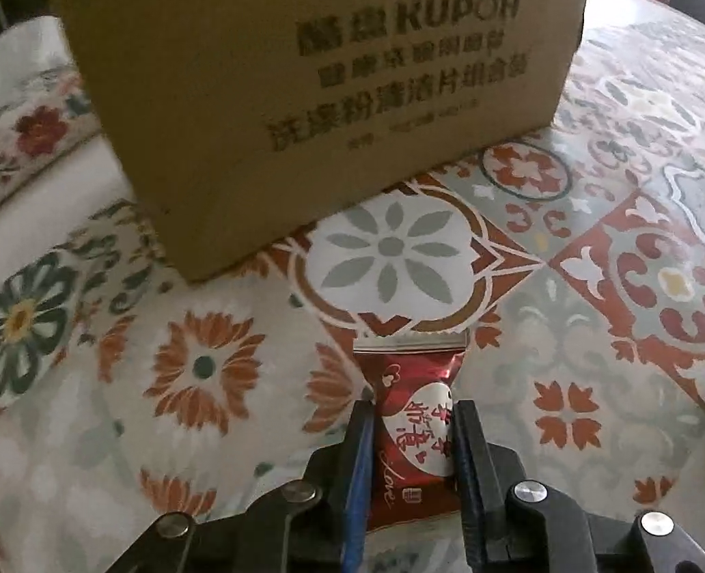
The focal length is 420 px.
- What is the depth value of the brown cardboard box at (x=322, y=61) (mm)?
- 132 mm.
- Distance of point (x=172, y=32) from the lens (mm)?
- 99 mm.
